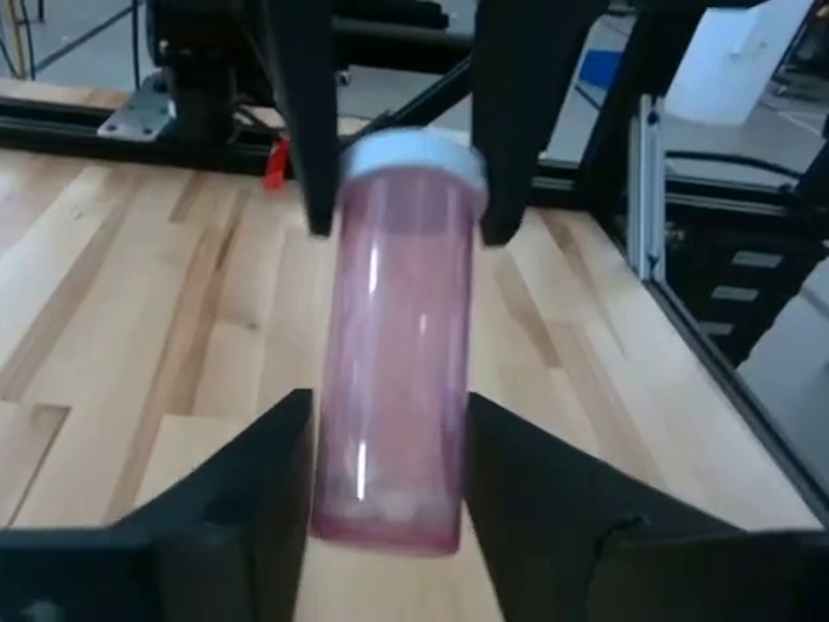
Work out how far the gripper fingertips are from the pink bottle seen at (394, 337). 3.2 centimetres.
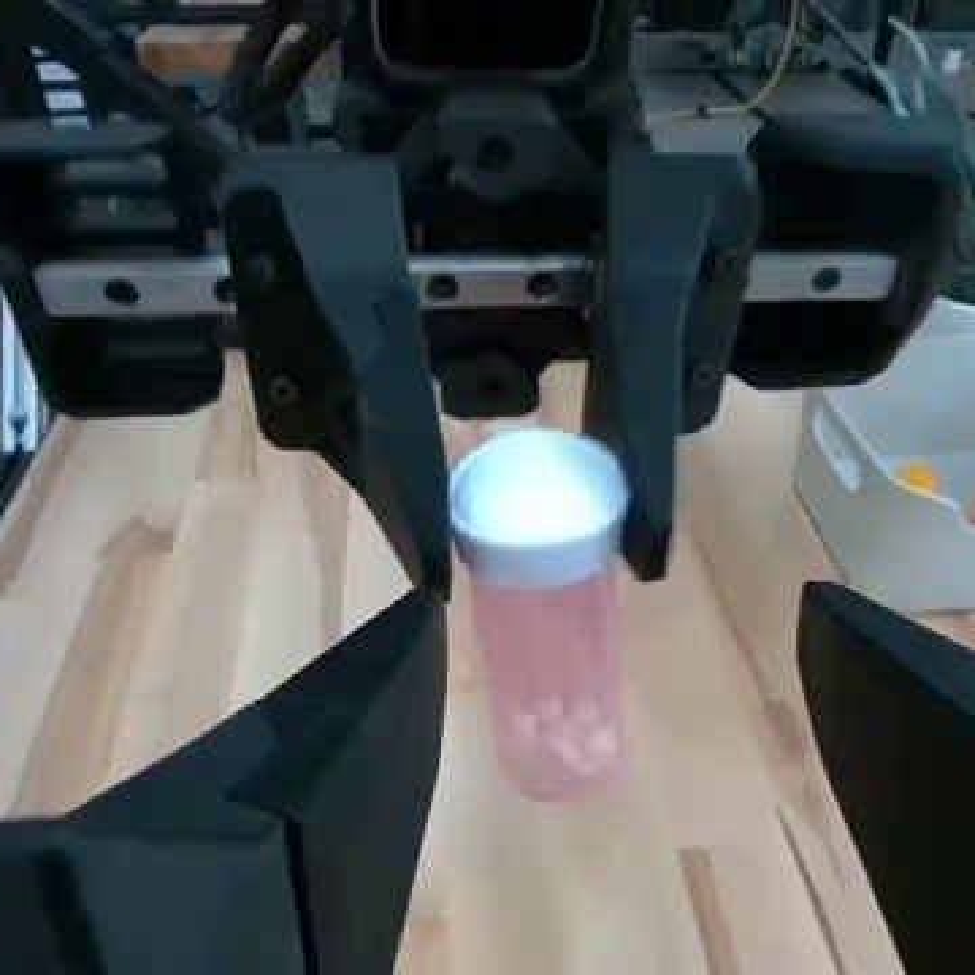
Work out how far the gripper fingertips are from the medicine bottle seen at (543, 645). 1.6 centimetres.
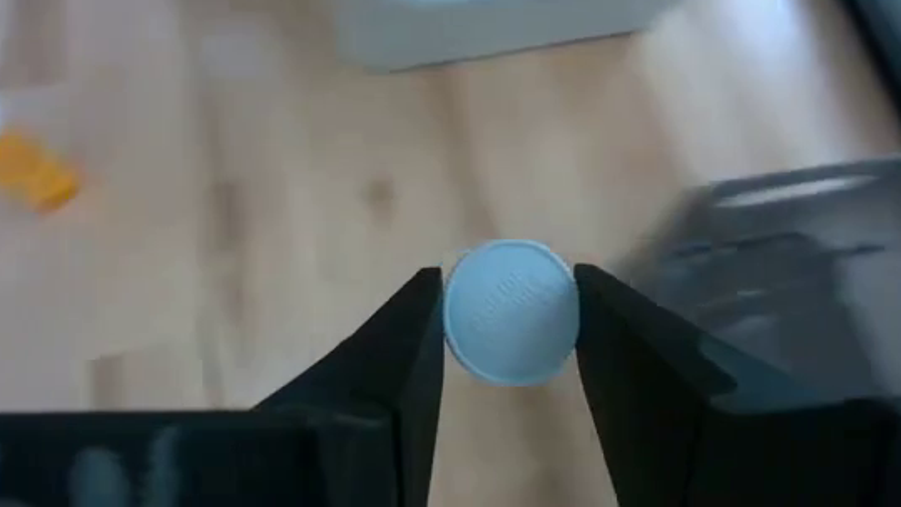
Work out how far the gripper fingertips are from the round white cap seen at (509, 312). 1.3 centimetres.
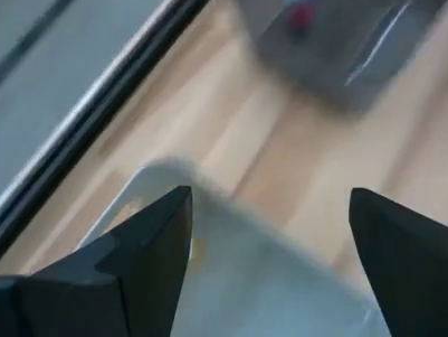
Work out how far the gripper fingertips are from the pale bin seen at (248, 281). 19.0 centimetres.
